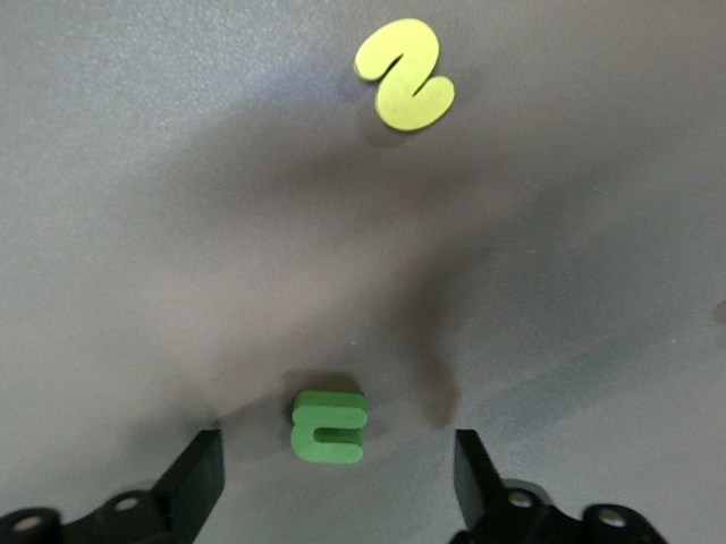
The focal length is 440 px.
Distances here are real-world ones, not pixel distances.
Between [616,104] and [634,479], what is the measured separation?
13.9 cm

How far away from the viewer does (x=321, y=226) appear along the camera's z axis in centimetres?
12.4

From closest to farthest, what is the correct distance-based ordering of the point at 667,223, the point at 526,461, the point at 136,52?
1. the point at 136,52
2. the point at 667,223
3. the point at 526,461

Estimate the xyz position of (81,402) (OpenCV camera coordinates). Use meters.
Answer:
(-0.090, 0.040, 0.138)

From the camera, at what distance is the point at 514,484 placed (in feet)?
0.501

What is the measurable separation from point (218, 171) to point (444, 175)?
6.1cm

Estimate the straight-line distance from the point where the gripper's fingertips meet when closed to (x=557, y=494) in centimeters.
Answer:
8.7

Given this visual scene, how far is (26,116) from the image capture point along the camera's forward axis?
10.8 centimetres

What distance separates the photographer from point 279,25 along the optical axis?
10.5 centimetres

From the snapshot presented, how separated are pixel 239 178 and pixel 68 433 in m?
0.102

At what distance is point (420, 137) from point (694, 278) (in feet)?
0.328

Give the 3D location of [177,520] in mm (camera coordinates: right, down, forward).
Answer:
(-51, 65, 116)

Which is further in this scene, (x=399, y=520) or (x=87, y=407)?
(x=399, y=520)

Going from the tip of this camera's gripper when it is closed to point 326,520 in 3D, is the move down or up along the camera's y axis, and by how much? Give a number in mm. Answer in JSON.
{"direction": "down", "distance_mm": 29}

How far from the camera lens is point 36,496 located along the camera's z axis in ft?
0.490

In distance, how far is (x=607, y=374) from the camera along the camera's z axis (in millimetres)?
149

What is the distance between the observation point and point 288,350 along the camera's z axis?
0.137m

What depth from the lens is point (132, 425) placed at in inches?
5.60

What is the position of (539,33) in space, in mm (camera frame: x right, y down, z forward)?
(44, -62, 110)

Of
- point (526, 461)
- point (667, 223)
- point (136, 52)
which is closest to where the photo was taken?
point (136, 52)

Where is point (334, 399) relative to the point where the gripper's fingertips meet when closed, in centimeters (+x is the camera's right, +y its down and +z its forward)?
(0.0, -2.3, -2.4)

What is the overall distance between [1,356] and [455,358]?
0.454ft

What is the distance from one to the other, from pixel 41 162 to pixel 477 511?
0.481 feet

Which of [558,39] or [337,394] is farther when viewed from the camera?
[337,394]

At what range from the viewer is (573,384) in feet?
0.492

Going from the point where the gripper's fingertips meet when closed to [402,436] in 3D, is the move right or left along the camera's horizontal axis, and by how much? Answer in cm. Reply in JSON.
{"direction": "right", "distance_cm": 2.3}
